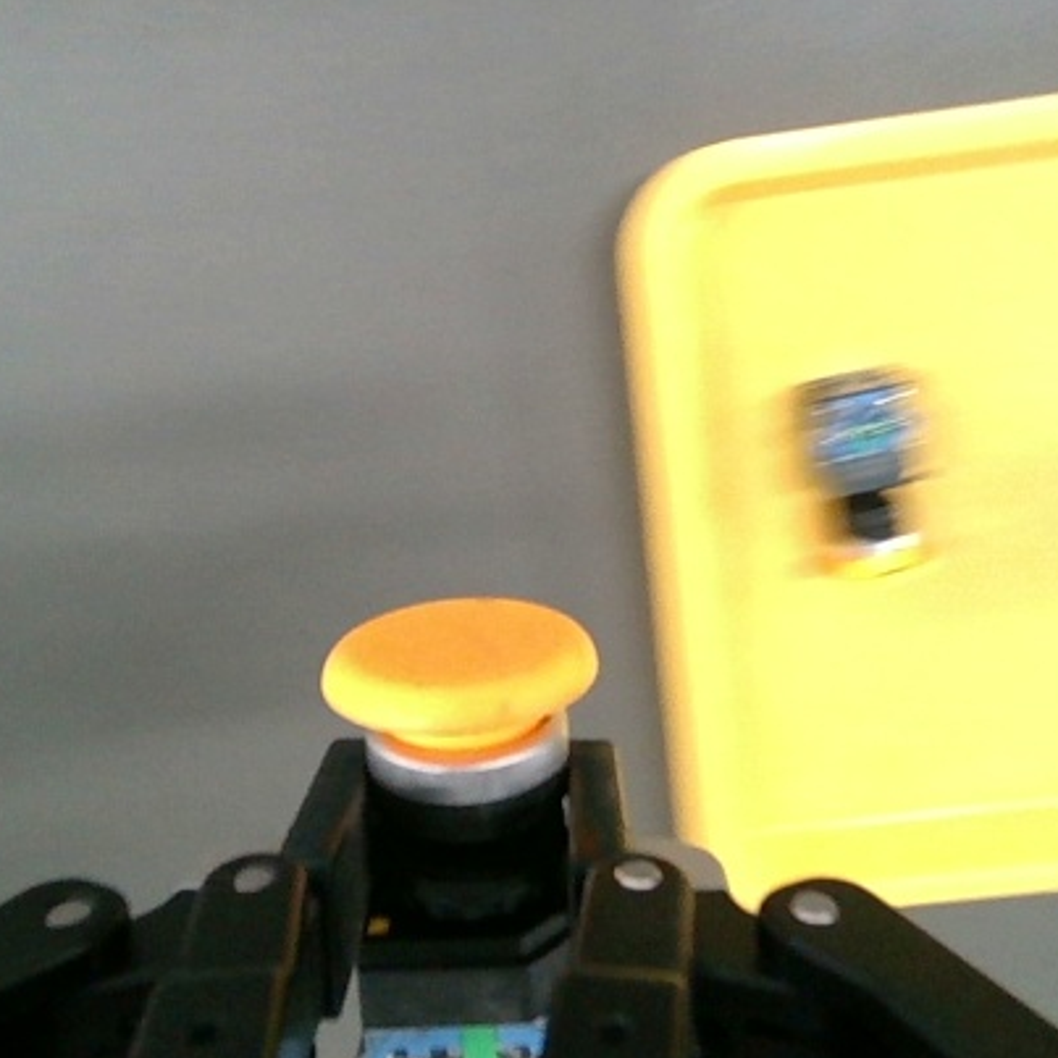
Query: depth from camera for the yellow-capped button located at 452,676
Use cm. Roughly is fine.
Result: 14cm
